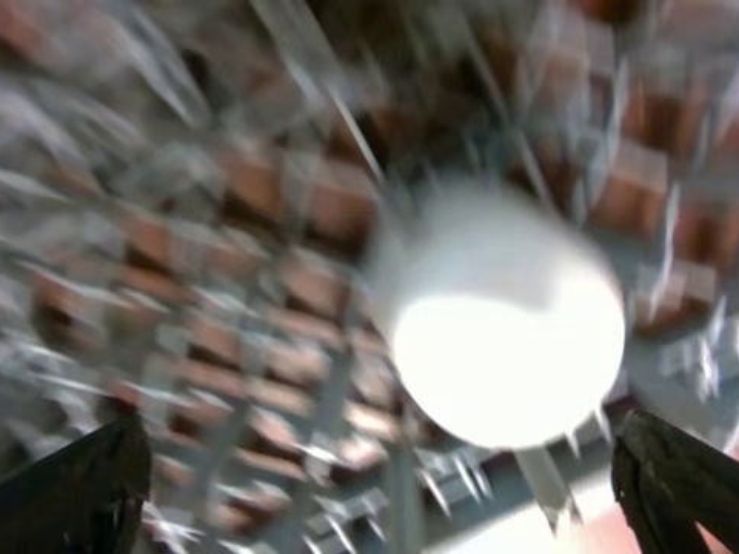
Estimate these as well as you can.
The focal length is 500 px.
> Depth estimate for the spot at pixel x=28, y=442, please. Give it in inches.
approximately 9.3 inches
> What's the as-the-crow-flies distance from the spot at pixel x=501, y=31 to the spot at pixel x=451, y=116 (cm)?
approximately 3.8 centimetres
